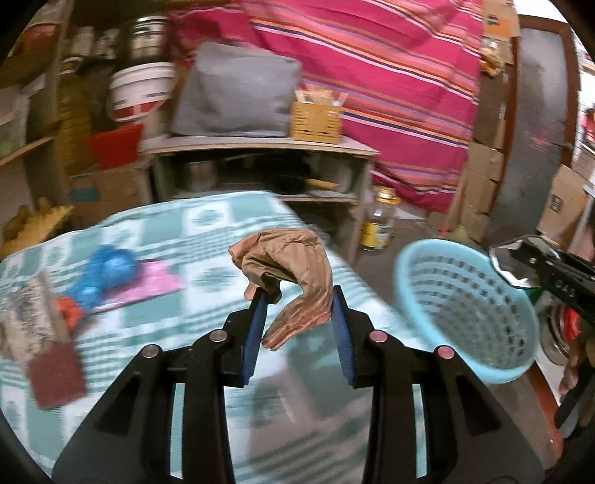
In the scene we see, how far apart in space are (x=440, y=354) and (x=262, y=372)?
0.147 m

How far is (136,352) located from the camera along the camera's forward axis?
15.5cm

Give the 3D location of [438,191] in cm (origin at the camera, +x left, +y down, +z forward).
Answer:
(-94.0, -30.2, 130.9)

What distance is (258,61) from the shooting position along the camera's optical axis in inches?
23.29

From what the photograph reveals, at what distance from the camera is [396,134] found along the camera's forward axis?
1041 millimetres

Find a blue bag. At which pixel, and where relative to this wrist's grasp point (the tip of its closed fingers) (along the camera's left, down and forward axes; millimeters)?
(108, 271), offset (202, 2, 51)

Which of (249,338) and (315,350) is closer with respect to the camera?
(249,338)

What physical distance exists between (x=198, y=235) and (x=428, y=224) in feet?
5.308

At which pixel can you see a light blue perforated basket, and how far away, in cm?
(465,309), 32.8 cm

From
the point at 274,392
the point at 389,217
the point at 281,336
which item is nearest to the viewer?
the point at 281,336

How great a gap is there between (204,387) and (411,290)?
0.738 ft

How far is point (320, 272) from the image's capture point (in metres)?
0.107

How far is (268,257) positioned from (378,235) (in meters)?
1.055

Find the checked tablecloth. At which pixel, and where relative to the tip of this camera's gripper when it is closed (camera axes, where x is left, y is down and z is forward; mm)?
(208, 283), offset (102, 18, 115)

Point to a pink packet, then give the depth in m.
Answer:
[148,286], 0.216 m

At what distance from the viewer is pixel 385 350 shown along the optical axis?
66mm

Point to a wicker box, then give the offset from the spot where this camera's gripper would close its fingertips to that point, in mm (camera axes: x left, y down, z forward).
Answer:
[316,119], offset (-60, -411, 535)

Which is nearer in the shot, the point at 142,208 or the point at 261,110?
the point at 142,208

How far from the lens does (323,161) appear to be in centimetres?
85.8

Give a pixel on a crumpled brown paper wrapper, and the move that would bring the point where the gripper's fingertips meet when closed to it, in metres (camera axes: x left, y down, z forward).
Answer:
(293,271), offset (0.001, -0.019, -0.028)

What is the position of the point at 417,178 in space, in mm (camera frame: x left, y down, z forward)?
(-722, -354, 1215)

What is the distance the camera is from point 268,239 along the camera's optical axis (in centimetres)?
11.3

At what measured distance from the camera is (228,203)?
1.323 feet
